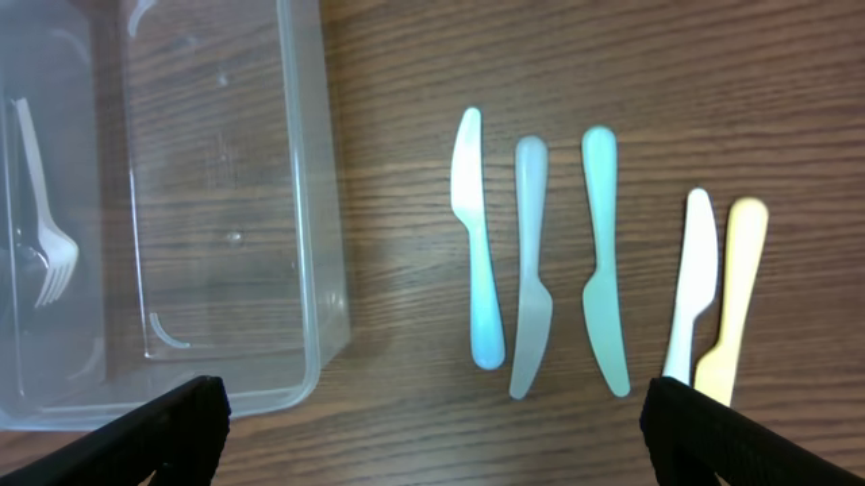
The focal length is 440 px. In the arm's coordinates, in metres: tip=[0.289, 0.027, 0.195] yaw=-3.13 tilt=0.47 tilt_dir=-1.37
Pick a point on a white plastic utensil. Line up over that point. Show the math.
White plastic utensil: at (698, 267)
Going straight down, the gripper lands at: (459, 302)
Gap right in the image ≈ 0.154 m
Gap up in the image ≈ 0.025 m
Image right, in the arm's axes = (cos(yaw), sin(yaw)) = (cos(-3.13), sin(-3.13)) = (-1.000, -0.012)
Image up, in the arm's axes = (-sin(yaw), cos(yaw)) = (0.012, -1.000)
Move = gap right × image right + gap up × image up = 0.154 × (-1.000, -0.012) + 0.025 × (0.012, -1.000) = (-0.154, -0.027) m
New position = tip + move = (0.289, 0.027) + (-0.154, -0.027) = (0.135, 0.000) m
Distance to move = √((-0.154)² + (-0.027)²) = 0.156 m
Lined up before moving (within 0.02 m)? 0.156 ≥ 0.02, so no
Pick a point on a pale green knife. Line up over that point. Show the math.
Pale green knife: at (599, 139)
Going straight down, the gripper lands at: (459, 302)
Gap right in the image ≈ 0.093 m
Gap up in the image ≈ 0.110 m
Image right, in the arm's axes = (cos(yaw), sin(yaw)) = (cos(-3.13), sin(-3.13)) = (-1.000, -0.012)
Image up, in the arm's axes = (-sin(yaw), cos(yaw)) = (0.012, -1.000)
Move = gap right × image right + gap up × image up = 0.093 × (-1.000, -0.012) + 0.110 × (0.012, -1.000) = (-0.092, -0.111) m
New position = tip + move = (0.289, 0.027) + (-0.092, -0.111) = (0.197, -0.084) m
Distance to move = √((-0.092)² + (-0.111)²) = 0.144 m
Lined up before moving (within 0.02 m)? 0.144 ≥ 0.02, so no
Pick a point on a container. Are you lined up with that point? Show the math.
Container: at (169, 88)
Going straight down, the gripper lands at: (459, 302)
Gap right in the image ≈ -0.223 m
Gap up in the image ≈ 0.160 m
Image right, in the arm's axes = (cos(yaw), sin(yaw)) = (cos(-3.13), sin(-3.13)) = (-1.000, -0.012)
Image up, in the arm's axes = (-sin(yaw), cos(yaw)) = (0.012, -1.000)
Move = gap right × image right + gap up × image up = -0.223 × (-1.000, -0.012) + 0.160 × (0.012, -1.000) = (0.225, -0.157) m
New position = tip + move = (0.289, 0.027) + (0.225, -0.157) = (0.514, -0.130) m
Distance to move = √(0.225² + (-0.157)²) = 0.274 m
Lined up (within 0.02 m)? 0.274 ≥ 0.02, so no
